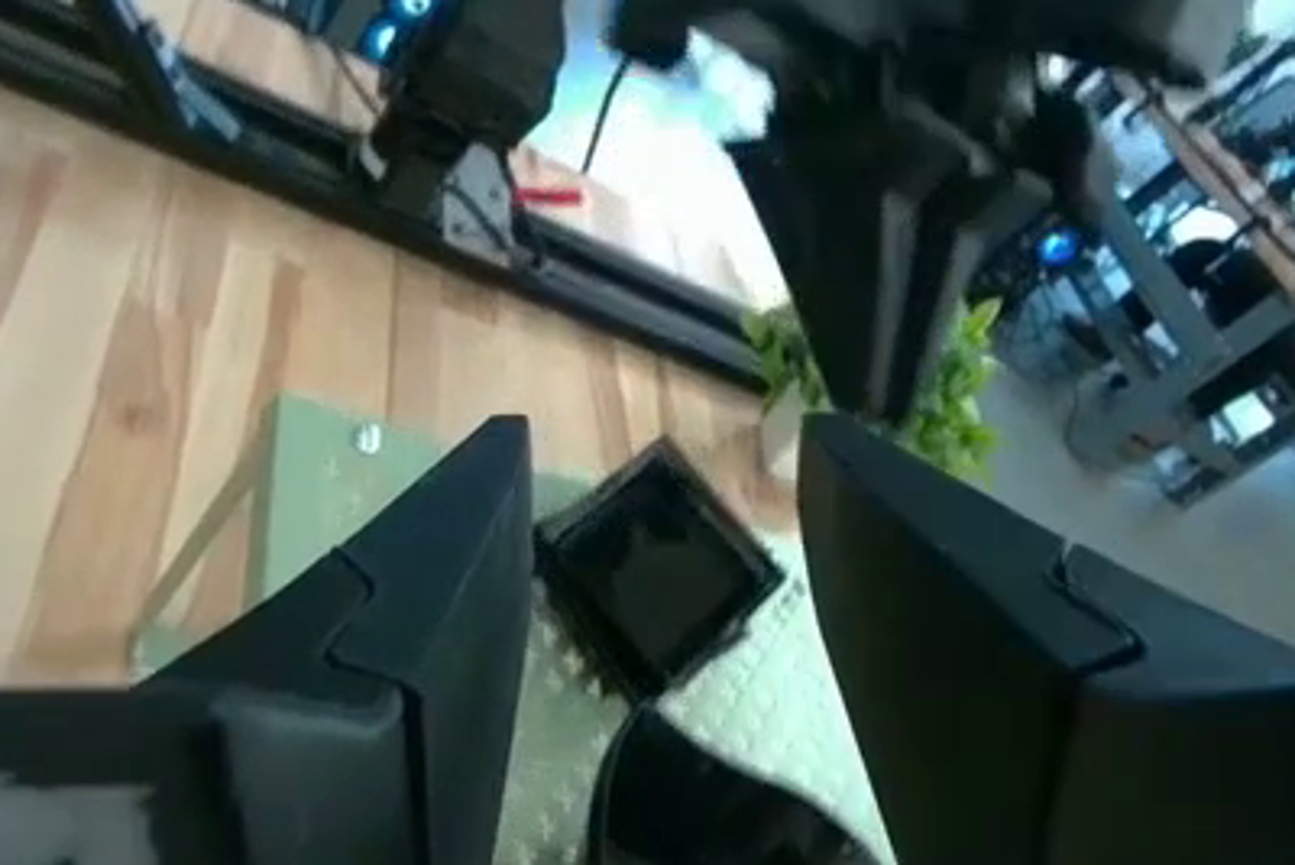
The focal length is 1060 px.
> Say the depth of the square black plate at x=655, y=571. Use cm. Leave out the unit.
32.8
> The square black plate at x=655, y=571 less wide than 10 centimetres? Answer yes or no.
Yes.
